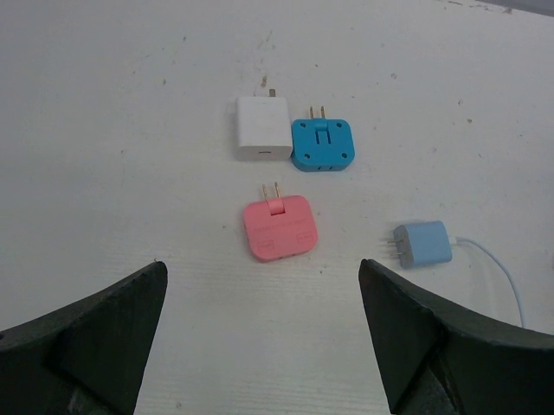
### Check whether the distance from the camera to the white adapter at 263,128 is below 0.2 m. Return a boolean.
False

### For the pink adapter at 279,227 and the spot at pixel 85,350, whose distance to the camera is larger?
The pink adapter at 279,227, I'd say.

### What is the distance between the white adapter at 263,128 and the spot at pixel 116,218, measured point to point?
About 0.16 m.

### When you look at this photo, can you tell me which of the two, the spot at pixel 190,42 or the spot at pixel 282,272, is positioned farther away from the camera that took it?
I'd go with the spot at pixel 190,42.

